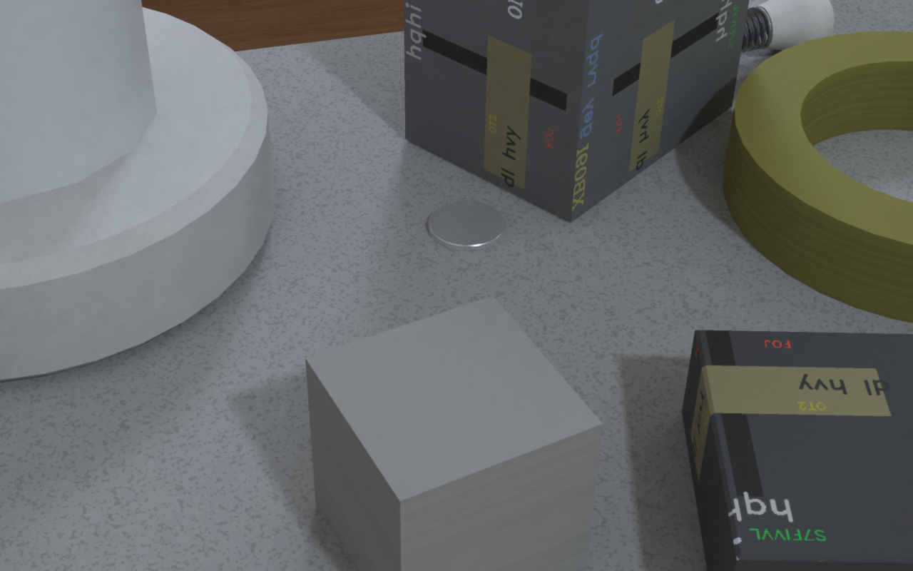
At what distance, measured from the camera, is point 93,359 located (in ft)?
1.11

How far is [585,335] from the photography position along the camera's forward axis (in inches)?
13.92

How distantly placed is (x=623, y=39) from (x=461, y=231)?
0.221ft

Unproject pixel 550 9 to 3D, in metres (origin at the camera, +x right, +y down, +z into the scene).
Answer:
(0.024, -0.070, 0.357)

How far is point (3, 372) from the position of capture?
13.04 inches

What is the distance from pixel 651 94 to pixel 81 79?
6.18 inches

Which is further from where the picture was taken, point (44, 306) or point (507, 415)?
point (44, 306)

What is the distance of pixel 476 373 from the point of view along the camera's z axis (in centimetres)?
27.8

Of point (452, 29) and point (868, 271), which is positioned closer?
point (868, 271)

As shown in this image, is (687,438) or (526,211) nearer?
(687,438)

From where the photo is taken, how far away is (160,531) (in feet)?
0.99

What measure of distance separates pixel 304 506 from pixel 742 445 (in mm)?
96

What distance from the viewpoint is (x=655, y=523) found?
0.31 metres

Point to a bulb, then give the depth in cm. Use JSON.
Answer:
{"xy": [787, 23], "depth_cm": 45.1}

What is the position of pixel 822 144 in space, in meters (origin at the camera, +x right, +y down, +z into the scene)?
(0.111, -0.043, 0.424)

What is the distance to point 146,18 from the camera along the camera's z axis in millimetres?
407

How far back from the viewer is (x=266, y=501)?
1.013 ft
